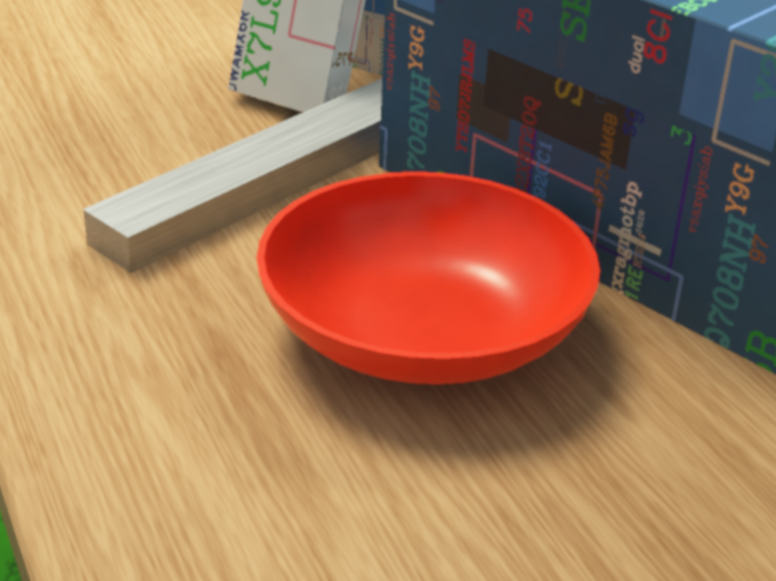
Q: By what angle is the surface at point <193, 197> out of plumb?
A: 89 degrees
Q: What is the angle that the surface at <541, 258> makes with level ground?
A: 48 degrees
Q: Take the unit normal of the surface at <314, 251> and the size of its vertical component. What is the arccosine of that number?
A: 47 degrees
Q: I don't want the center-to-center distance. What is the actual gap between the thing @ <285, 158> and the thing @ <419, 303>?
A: 2 inches
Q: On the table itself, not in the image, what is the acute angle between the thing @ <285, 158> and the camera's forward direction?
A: 42 degrees
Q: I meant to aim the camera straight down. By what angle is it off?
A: 56 degrees
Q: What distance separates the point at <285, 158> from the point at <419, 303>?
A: 4 inches
